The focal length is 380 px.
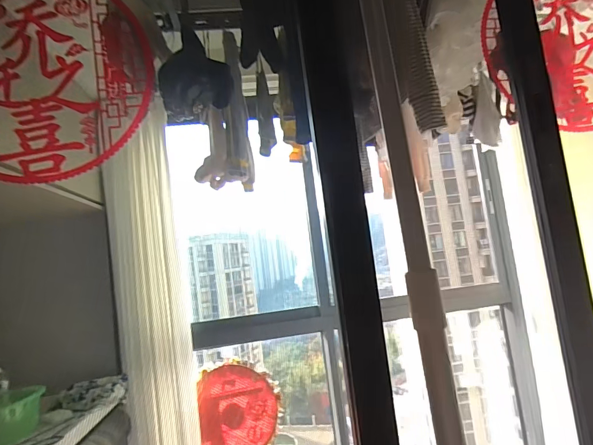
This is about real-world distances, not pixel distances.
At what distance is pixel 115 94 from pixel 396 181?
3.958ft

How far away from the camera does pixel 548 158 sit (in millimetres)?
575

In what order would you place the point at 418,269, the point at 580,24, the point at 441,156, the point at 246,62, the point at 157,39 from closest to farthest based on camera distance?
the point at 418,269 → the point at 580,24 → the point at 441,156 → the point at 157,39 → the point at 246,62

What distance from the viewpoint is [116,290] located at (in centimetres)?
187.6

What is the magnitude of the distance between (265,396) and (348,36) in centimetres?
174.2

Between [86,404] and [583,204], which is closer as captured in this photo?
[86,404]

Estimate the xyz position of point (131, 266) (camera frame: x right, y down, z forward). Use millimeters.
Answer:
(-807, 216, 1868)

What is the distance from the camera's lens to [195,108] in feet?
3.704

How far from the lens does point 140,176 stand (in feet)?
6.336

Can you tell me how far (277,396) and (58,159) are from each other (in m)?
1.838

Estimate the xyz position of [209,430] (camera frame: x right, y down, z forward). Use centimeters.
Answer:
(-44.0, 105.5, 193.4)

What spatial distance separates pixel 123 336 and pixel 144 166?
84.5 centimetres

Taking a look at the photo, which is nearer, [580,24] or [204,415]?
[580,24]

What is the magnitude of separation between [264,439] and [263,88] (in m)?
1.715

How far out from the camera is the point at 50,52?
56.0 centimetres

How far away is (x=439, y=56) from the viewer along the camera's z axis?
1180 mm

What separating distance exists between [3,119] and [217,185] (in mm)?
1032

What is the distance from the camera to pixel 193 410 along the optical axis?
1.875 m

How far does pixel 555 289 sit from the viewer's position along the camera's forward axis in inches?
22.46

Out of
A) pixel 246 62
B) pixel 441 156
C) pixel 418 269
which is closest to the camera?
pixel 418 269

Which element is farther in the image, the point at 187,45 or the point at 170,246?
the point at 170,246

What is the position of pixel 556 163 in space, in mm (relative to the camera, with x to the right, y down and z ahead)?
(389, -89, 572)

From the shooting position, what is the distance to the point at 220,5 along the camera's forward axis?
125.3cm
